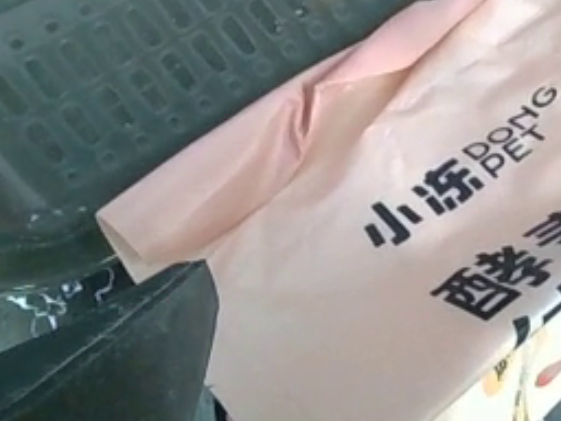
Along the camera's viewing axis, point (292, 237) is 0.218 m out.
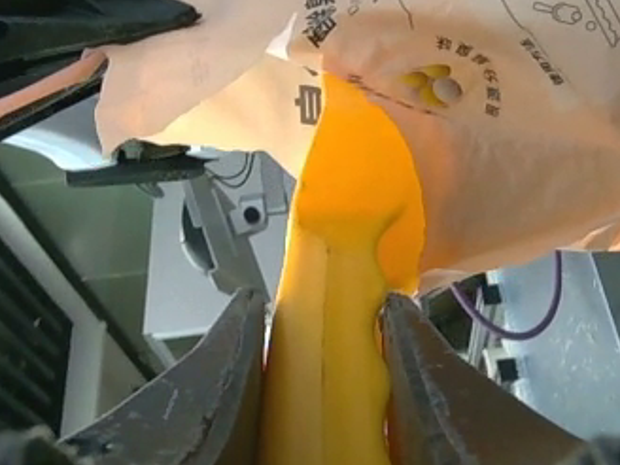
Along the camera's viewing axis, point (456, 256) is 0.194 m out.
